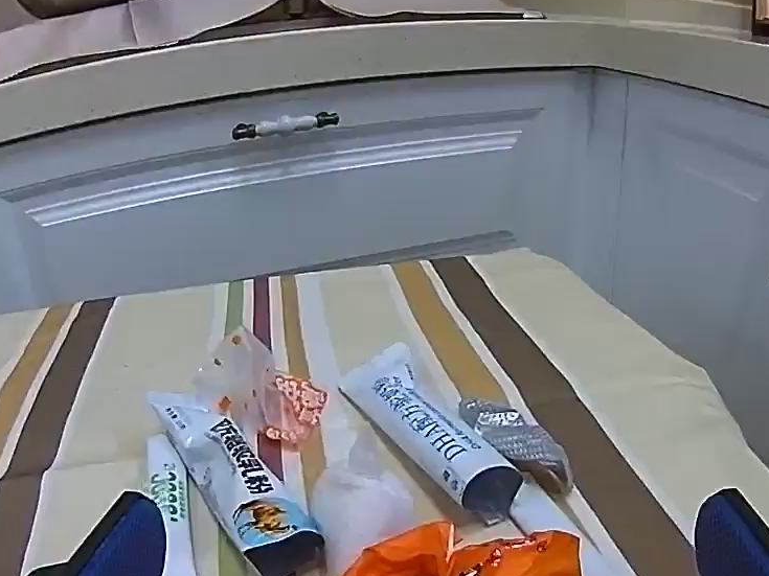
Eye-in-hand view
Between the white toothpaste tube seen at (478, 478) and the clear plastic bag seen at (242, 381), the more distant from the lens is the clear plastic bag.
